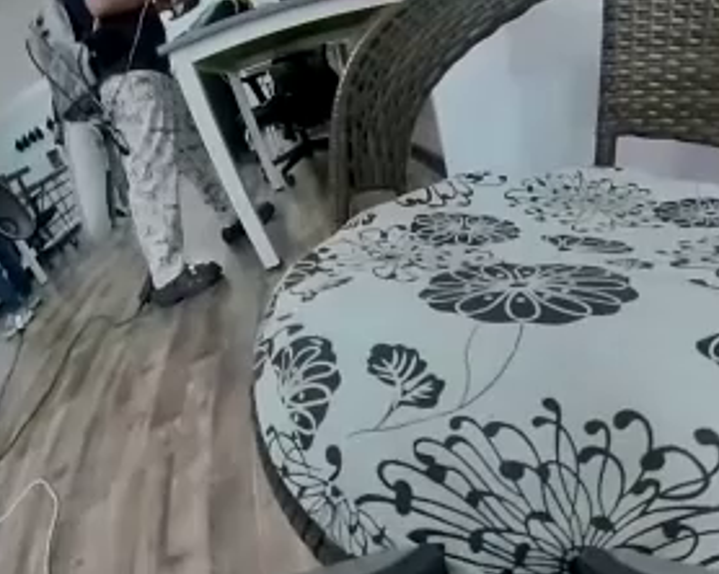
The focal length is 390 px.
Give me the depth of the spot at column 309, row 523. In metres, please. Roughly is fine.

approximately 0.13 metres

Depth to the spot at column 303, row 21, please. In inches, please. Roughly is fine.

approximately 43 inches

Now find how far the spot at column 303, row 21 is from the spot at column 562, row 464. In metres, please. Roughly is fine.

approximately 1.30 metres

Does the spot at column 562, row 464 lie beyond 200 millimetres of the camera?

no

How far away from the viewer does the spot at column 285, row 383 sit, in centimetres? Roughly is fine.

approximately 17 centimetres

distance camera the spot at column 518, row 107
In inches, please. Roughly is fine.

approximately 21 inches

